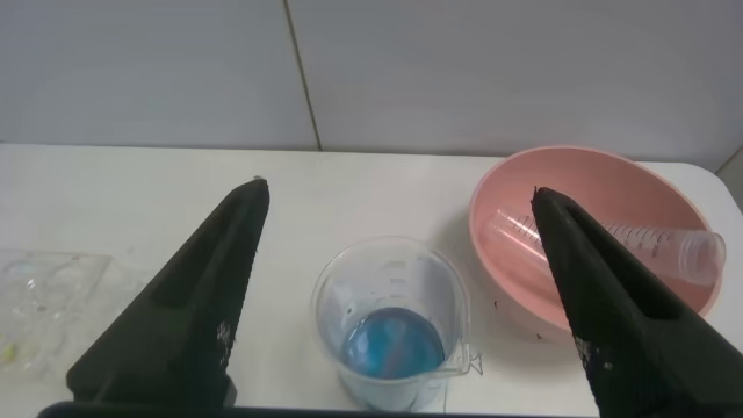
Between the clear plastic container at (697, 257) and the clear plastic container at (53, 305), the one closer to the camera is the clear plastic container at (697, 257).
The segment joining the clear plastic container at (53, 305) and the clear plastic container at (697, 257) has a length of 0.480m.
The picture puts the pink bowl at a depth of 0.285m.
